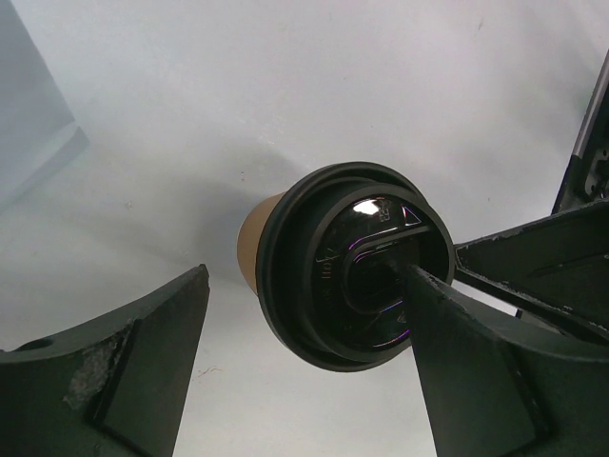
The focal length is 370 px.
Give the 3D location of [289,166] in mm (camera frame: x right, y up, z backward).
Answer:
(-12, 42, -238)

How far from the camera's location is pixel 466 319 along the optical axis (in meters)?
0.090

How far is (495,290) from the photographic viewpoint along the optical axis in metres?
0.183

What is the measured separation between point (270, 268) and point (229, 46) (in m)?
0.151

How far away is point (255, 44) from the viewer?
0.732 feet

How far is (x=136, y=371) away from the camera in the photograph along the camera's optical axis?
0.289ft

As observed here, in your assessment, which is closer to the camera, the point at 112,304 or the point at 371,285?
the point at 371,285

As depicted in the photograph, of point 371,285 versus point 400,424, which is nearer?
point 371,285

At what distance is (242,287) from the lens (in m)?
0.229

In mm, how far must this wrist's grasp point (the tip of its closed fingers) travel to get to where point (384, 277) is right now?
33

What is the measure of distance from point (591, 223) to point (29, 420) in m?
0.212

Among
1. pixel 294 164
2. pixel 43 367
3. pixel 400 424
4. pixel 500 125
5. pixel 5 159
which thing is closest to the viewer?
pixel 43 367

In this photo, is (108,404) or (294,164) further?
(294,164)

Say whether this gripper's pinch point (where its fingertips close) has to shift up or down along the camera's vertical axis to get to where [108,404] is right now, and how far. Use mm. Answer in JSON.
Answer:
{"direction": "down", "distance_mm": 18}

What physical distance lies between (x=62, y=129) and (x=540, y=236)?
241 mm

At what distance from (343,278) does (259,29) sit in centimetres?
16.8

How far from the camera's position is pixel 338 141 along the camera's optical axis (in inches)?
9.91

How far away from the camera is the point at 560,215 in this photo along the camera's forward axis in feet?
0.580

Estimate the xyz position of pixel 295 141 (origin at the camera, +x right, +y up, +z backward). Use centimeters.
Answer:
(-0.8, 5.8, -23.8)

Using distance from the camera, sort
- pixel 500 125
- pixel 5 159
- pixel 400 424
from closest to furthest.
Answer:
pixel 5 159
pixel 400 424
pixel 500 125

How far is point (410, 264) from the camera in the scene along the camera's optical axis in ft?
0.509

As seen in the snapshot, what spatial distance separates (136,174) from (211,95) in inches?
2.44

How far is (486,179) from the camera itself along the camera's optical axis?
1.037 ft

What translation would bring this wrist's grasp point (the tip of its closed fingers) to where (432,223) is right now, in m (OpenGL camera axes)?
(0.053, 0.021, -0.002)

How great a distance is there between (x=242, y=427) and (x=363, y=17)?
28.5 cm

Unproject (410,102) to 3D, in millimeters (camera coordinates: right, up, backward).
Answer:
(77, 96, -276)

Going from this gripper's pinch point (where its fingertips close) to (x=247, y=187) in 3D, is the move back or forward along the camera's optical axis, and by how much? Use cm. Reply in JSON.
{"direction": "forward", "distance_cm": 7.8}
